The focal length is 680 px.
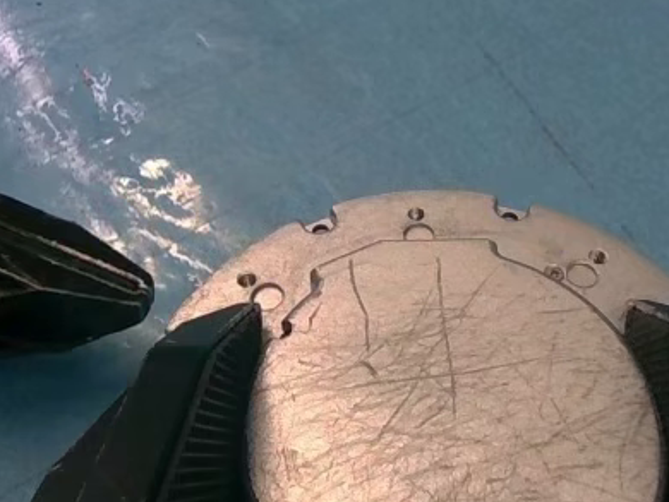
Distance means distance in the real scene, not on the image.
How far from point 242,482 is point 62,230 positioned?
65 millimetres

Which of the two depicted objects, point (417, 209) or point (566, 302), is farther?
point (417, 209)

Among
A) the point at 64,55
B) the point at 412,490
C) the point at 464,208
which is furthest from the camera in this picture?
the point at 64,55

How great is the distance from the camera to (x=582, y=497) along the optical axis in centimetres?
7.9

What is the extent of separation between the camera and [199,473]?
0.074 meters

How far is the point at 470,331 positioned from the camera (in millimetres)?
95

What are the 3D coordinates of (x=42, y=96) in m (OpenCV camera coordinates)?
(-0.082, -0.044, 0.194)

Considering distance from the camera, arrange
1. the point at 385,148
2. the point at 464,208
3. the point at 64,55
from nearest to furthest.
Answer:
1. the point at 464,208
2. the point at 385,148
3. the point at 64,55

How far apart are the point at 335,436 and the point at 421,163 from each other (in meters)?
0.093

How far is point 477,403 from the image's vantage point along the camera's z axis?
88mm

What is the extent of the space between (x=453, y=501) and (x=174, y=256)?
97 millimetres

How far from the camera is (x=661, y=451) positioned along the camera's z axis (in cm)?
8.2

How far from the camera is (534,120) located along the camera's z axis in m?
0.172

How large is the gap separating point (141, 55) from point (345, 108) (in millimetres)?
65

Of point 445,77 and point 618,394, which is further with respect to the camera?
point 445,77

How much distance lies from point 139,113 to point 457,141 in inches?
3.35

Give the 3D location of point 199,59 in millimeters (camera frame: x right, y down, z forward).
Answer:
(-38, -55, 195)

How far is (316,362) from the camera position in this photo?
0.095m

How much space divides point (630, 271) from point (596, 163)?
0.198ft

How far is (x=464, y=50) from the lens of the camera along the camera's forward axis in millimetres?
188

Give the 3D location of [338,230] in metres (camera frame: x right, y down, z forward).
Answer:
(0.001, -0.004, 0.118)

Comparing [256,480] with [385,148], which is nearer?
[256,480]

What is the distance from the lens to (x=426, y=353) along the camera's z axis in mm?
94
